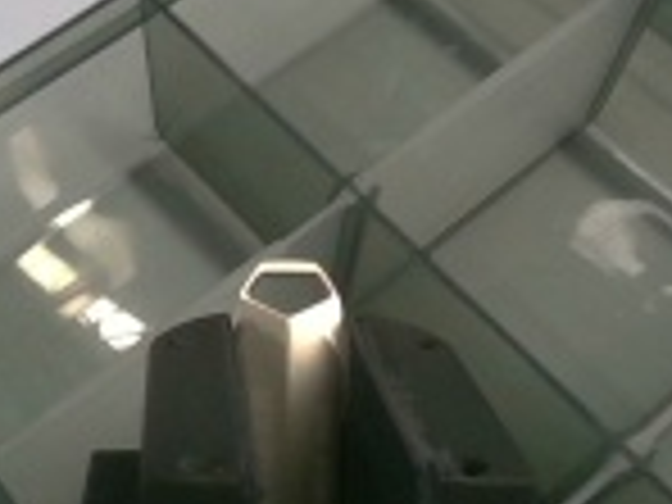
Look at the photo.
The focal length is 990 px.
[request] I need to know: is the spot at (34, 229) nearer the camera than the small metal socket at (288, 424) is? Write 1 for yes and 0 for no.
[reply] 0
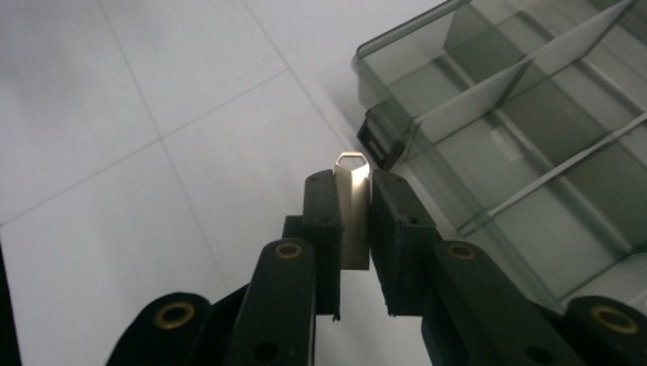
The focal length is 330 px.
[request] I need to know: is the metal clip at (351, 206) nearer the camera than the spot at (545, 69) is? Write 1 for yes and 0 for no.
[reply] 1
